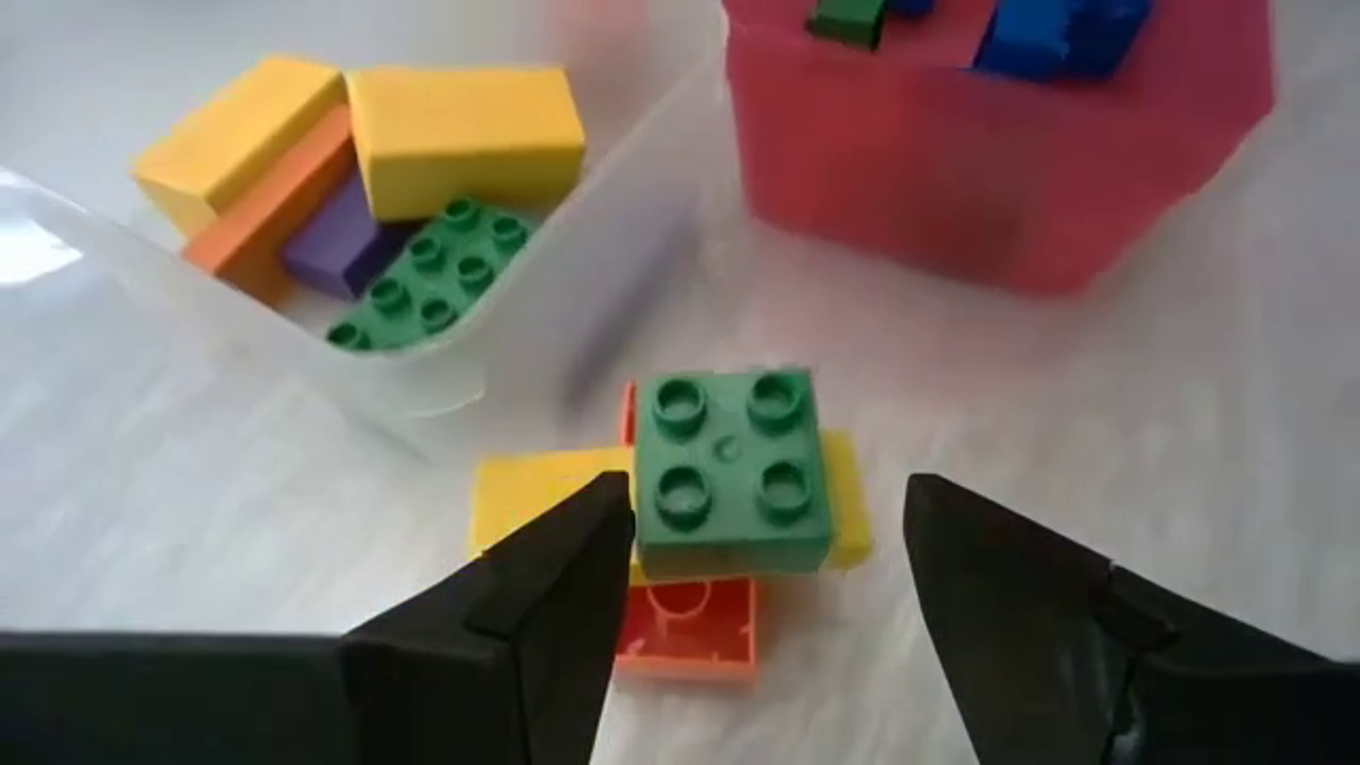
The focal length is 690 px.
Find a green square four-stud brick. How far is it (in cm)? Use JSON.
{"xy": [734, 506], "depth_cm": 10.9}
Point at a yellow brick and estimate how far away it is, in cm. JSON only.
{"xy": [474, 130], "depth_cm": 18.8}
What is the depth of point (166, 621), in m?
0.161
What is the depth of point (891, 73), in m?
0.155
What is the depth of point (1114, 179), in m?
0.157
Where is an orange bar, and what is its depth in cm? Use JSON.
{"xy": [234, 247], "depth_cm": 18.4}
